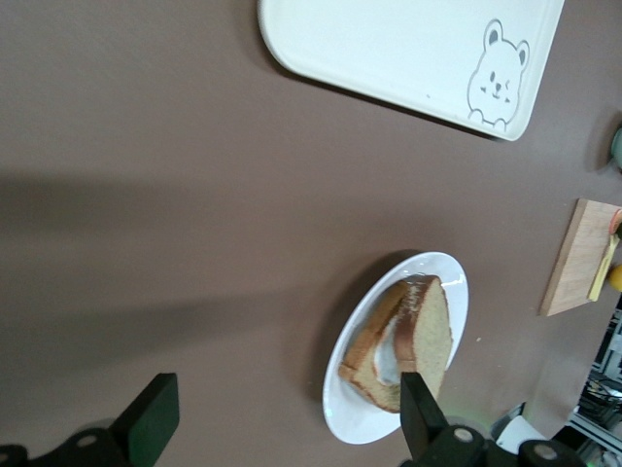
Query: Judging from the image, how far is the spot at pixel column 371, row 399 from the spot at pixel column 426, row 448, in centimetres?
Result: 28.6 centimetres
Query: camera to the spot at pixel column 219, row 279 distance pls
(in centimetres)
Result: 26.6 centimetres
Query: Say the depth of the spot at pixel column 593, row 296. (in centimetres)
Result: 90.2 centimetres
